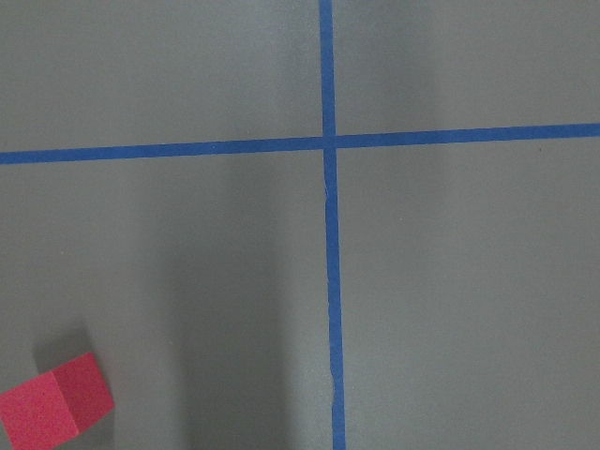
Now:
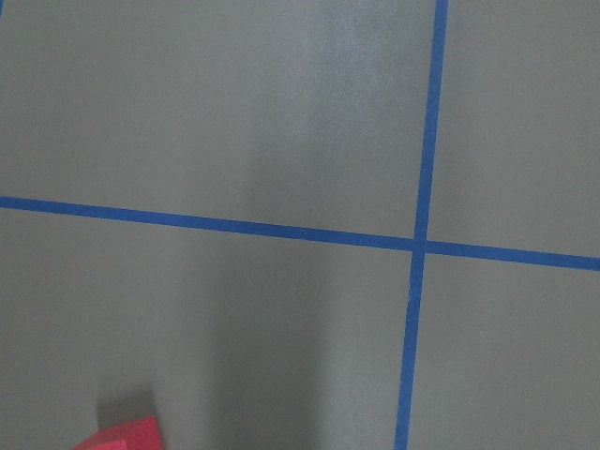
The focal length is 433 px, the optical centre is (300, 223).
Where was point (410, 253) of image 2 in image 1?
[321, 151]
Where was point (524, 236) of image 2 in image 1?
[431, 118]
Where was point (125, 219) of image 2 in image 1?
[30, 161]
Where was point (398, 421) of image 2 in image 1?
[331, 318]
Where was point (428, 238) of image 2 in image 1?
[337, 133]
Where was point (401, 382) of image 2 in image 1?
[329, 280]
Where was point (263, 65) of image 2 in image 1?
out of view
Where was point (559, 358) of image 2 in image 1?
[479, 233]
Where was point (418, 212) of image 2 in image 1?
[324, 109]
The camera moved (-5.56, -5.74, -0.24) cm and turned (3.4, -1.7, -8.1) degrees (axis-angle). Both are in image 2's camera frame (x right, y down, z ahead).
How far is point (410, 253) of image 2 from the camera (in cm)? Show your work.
In image 1: (321, 151)
Lens distortion: small
With the camera's turn undone = (321, 151) rotated by (-3.4, 1.7, 8.1) degrees = (342, 182)
Disparity in y = 182 - 253 = -71 px
Pixels from centre = 182 - 223 = -41 px
Depth = (focal length * move down - pixels from centre * move ahead) / disparity = (433 * (-5.74) - (-41) * (-0.24)) / (-71) = (-2485.42 - 9.84) / (-71) = -2495.26 / (-71) = 35.1 cm
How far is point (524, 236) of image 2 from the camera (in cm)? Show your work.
In image 1: (431, 118)
Lens distortion: small
With the camera's turn undone = (431, 118) rotated by (-3.4, 1.7, 8.1) degrees = (455, 164)
Disparity in y = 164 - 236 = -72 px
Pixels from centre = 164 - 223 = -59 px
Depth = (focal length * move down - pixels from centre * move ahead) / disparity = (433 * (-5.74) - (-59) * (-0.24)) / (-72) = (-2485.42 - 14.16) / (-72) = -2499.58 / (-72) = 34.7 cm
